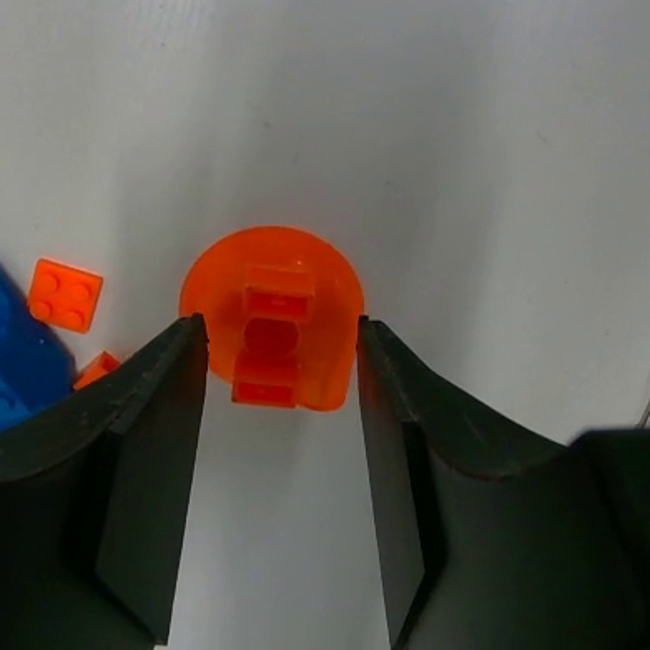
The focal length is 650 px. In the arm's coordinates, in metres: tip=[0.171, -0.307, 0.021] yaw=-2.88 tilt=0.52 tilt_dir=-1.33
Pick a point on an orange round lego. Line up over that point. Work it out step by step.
Orange round lego: at (278, 300)
Going straight down, the gripper lands at: (279, 322)
Offset right in the image ≈ 0.000 m
Offset up in the image ≈ 0.007 m
Image right, in the arm's axes = (cos(yaw), sin(yaw)) = (cos(-2.88), sin(-2.88)) = (-0.966, -0.259)
Image up, in the arm's axes = (-sin(yaw), cos(yaw)) = (0.259, -0.966)
Move = offset right × image right + offset up × image up = 0.000 × (-0.966, -0.259) + 0.007 × (0.259, -0.966) = (0.002, -0.007) m
Target = tip + move = (0.171, -0.307) + (0.002, -0.007) = (0.173, -0.314) m
Distance to move = √(0.002² + (-0.007)²) = 0.007 m
Lined up before moving (within 0.02 m)? 0.007 < 0.02, so yes
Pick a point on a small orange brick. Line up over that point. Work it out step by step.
Small orange brick: at (64, 293)
Going straight down, the gripper lands at: (279, 322)
Offset right in the image ≈ -0.054 m
Offset up in the image ≈ 0.003 m
Image right, in the arm's axes = (cos(yaw), sin(yaw)) = (cos(-2.88), sin(-2.88)) = (-0.966, -0.259)
Image up, in the arm's axes = (-sin(yaw), cos(yaw)) = (0.259, -0.966)
Move = offset right × image right + offset up × image up = -0.054 × (-0.966, -0.259) + 0.003 × (0.259, -0.966) = (0.053, 0.011) m
Target = tip + move = (0.171, -0.307) + (0.053, 0.011) = (0.224, -0.296) m
Distance to move = √(0.053² + 0.011²) = 0.054 m
Lined up before moving (within 0.02 m)? 0.054 ≥ 0.02, so no
